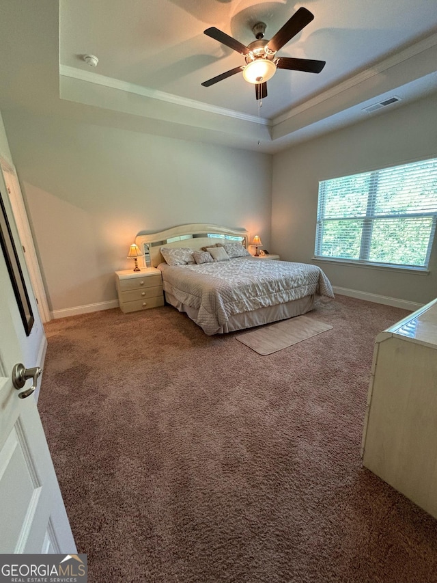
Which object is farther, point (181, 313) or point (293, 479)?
point (181, 313)

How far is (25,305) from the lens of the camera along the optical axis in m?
2.21

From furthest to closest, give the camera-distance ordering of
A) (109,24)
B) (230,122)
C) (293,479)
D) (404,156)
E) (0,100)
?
(230,122), (404,156), (0,100), (109,24), (293,479)

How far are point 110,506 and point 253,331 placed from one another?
2114 mm

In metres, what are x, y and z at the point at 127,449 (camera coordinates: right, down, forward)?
(-0.56, 0.97, 1.49)

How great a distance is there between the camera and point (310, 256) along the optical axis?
4.80 metres

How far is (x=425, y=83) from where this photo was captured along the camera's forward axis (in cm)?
264

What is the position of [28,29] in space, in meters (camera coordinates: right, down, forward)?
(-1.41, -1.95, 1.79)

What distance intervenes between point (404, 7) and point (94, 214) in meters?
4.00

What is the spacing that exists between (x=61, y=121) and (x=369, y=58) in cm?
384

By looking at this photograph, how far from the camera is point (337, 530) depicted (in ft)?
3.50

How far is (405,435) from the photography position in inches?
45.0

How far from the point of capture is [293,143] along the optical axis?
14.7 ft

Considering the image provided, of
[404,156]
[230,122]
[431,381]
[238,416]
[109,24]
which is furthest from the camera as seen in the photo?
[230,122]

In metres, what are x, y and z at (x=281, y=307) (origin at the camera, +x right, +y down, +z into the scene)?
(0.84, 0.21, 3.20)

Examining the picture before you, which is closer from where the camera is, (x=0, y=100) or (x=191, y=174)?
(x=0, y=100)

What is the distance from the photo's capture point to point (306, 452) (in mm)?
1425

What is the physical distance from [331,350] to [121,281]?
9.58 feet

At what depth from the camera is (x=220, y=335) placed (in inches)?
113

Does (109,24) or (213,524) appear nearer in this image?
(213,524)

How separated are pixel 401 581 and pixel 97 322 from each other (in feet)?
11.5

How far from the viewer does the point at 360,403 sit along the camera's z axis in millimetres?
1789

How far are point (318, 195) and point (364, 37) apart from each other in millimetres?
2221
